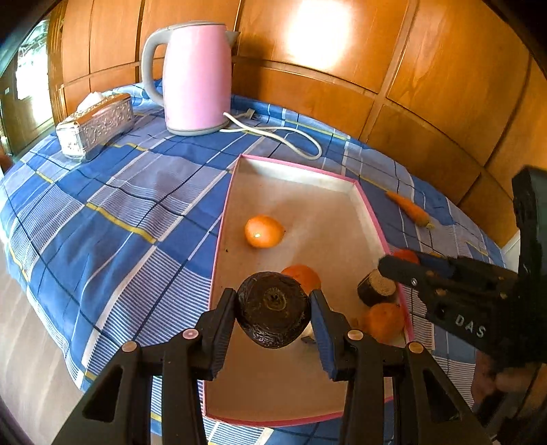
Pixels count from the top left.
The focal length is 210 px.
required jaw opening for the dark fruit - 3.9 cm.
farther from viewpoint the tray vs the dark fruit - The tray.
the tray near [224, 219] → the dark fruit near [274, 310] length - 12.1 cm.
